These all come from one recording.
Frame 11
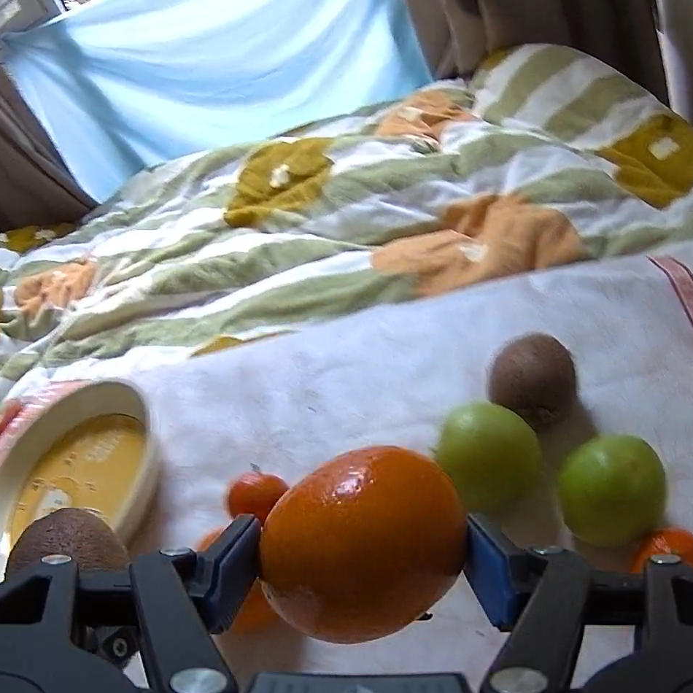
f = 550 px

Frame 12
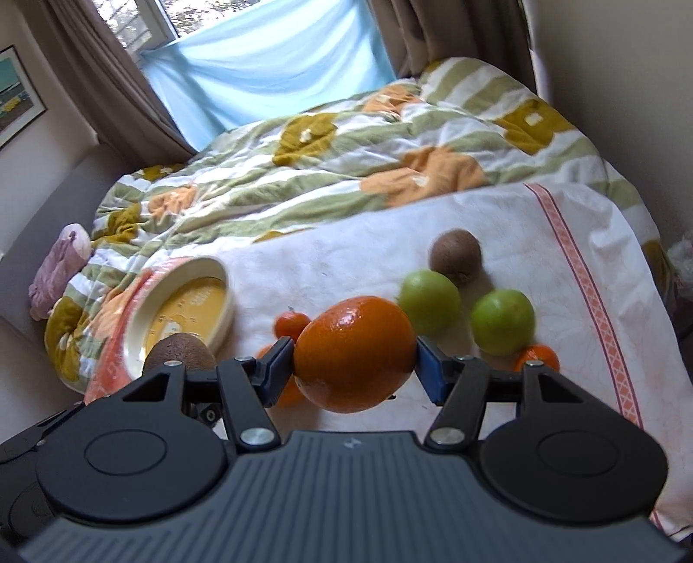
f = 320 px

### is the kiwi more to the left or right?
right

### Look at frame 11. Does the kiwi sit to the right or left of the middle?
right

